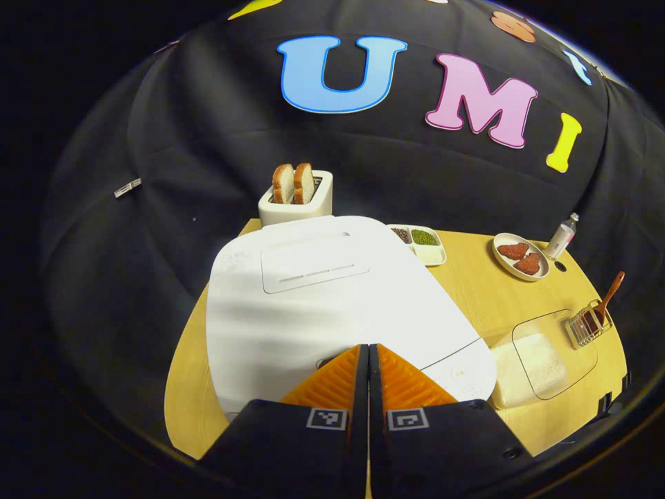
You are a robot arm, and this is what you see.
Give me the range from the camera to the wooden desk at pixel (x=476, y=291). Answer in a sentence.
The wooden desk at pixel (x=476, y=291) lies at roughly 0.411 m from the camera.
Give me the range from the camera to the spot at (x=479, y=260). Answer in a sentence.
The spot at (x=479, y=260) lies at roughly 0.498 m from the camera.
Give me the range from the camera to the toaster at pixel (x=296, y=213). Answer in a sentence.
The toaster at pixel (x=296, y=213) lies at roughly 0.371 m from the camera.
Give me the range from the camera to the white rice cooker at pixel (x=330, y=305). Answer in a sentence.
The white rice cooker at pixel (x=330, y=305) lies at roughly 0.181 m from the camera.
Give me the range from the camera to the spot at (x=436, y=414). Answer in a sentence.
The spot at (x=436, y=414) lies at roughly 0.054 m from the camera.
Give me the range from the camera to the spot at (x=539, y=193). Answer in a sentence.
The spot at (x=539, y=193) lies at roughly 0.481 m from the camera.
